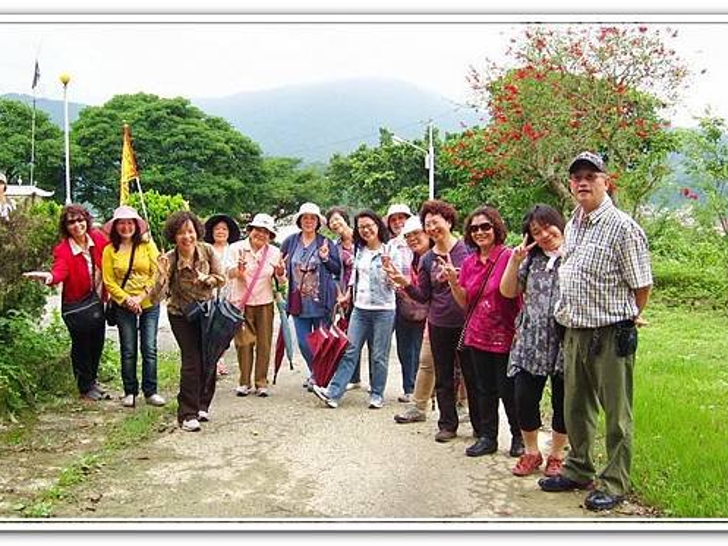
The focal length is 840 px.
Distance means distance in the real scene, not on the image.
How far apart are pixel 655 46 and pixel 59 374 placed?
7.52 m

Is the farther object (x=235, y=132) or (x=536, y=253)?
(x=235, y=132)

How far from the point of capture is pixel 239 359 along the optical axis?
672 cm

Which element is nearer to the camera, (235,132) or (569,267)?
(569,267)

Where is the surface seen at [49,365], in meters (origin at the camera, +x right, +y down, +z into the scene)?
(-2.37, 0.70, 6.24)

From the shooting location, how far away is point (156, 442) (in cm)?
523

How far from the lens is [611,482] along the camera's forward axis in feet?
13.4

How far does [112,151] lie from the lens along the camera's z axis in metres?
30.3

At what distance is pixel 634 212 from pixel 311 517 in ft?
31.5

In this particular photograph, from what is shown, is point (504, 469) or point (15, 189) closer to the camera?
point (504, 469)

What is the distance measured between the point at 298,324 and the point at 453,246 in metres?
1.97

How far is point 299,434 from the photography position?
551cm

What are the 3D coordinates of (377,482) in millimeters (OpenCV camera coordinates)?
(70, 1122, 4484)

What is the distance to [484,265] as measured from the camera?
4904 mm

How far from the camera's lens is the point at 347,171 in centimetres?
3209

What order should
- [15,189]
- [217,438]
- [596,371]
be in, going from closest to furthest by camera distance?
1. [596,371]
2. [217,438]
3. [15,189]

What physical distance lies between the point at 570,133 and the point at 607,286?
9139 millimetres

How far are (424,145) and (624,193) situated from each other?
13.0m

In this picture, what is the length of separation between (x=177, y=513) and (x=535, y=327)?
2058 millimetres

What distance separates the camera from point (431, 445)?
205 inches

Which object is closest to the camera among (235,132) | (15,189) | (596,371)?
(596,371)

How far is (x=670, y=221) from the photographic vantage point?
11.8 metres

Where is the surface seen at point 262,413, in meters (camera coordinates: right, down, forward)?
(-0.74, 1.02, 6.07)
